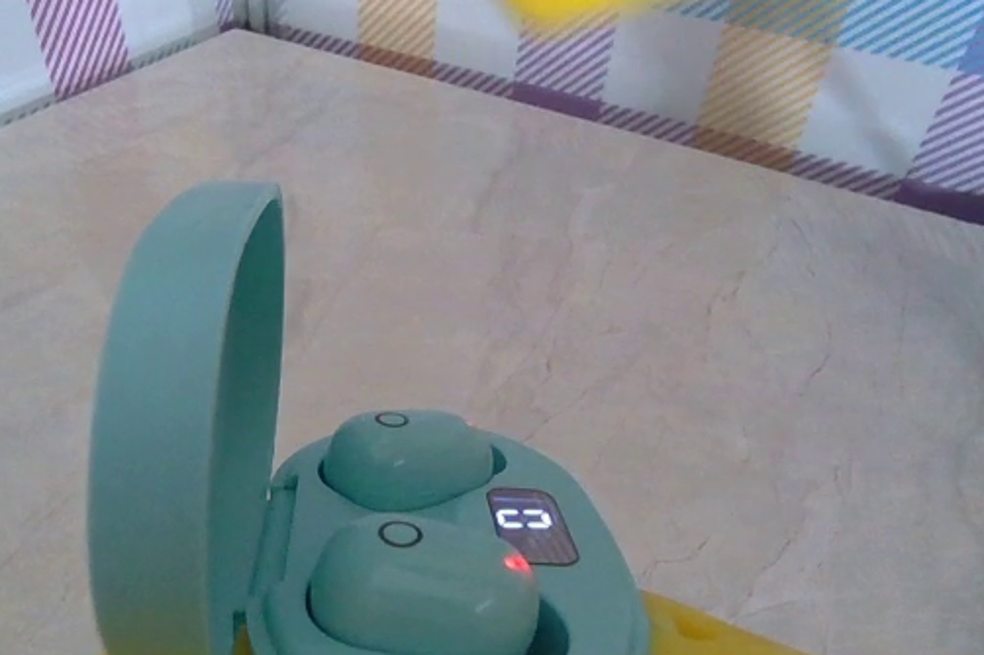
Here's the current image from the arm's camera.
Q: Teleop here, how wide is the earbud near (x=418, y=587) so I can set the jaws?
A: 12 mm.
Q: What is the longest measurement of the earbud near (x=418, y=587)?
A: 20 mm.
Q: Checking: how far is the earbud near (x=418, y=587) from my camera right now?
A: 65 mm.
